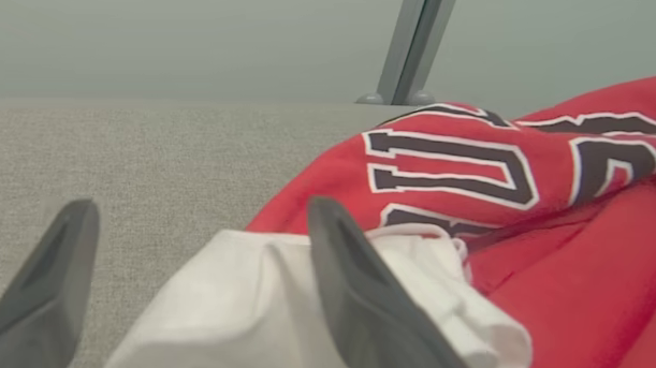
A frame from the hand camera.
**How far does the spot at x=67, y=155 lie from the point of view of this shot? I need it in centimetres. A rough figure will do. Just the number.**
26

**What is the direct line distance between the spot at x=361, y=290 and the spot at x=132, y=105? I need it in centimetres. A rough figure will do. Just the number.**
29

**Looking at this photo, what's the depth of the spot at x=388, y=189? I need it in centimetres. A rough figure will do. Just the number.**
19

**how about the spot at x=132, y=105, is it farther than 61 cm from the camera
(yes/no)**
No

